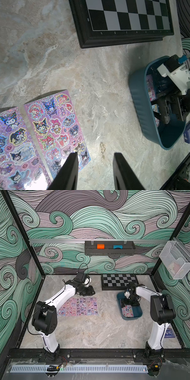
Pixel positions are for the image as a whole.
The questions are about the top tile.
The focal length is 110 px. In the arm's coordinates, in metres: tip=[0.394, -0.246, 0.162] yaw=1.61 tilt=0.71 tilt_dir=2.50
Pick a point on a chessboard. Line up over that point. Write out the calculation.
Chessboard: at (123, 19)
Where the gripper would land: (62, 126)
Offset right in the image ≈ 0.136 m
Offset up in the image ≈ 0.241 m
Image right, in the arm's axes = (cos(yaw), sin(yaw)) = (cos(1.61), sin(1.61)) = (-0.039, 0.999)
Image up, in the arm's axes = (-sin(yaw), cos(yaw)) = (-0.999, -0.039)
Move = offset right × image right + offset up × image up = 0.136 × (-0.039, 0.999) + 0.241 × (-0.999, -0.039) = (-0.246, 0.126) m
Target = tip + move = (0.394, -0.246) + (-0.246, 0.126) = (0.148, -0.120) m
Length of the move = √((-0.246)² + 0.126²) = 0.276 m
Lined up to begin with (within 0.02 m)? 0.276 ≥ 0.02, so no
